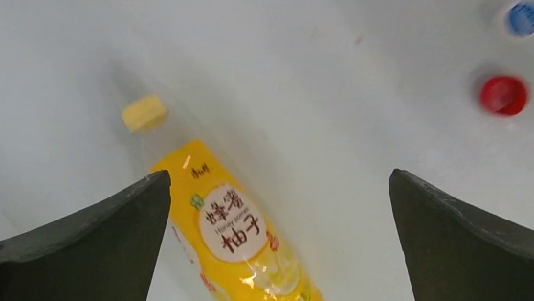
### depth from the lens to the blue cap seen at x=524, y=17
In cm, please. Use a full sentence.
The depth of the blue cap seen at x=524, y=17 is 26.9 cm.

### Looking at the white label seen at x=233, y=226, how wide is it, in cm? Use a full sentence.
The real-world width of the white label seen at x=233, y=226 is close to 4.2 cm.

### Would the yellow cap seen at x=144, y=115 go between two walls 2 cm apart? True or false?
False.

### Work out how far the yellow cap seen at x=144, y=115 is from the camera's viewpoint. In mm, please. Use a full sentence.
In camera coordinates, the yellow cap seen at x=144, y=115 has a depth of 289 mm.

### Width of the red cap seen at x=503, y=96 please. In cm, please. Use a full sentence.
Side to side, the width of the red cap seen at x=503, y=96 is about 3.5 cm.

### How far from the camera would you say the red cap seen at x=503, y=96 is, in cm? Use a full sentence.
The camera is separated from the red cap seen at x=503, y=96 by 28.6 cm.

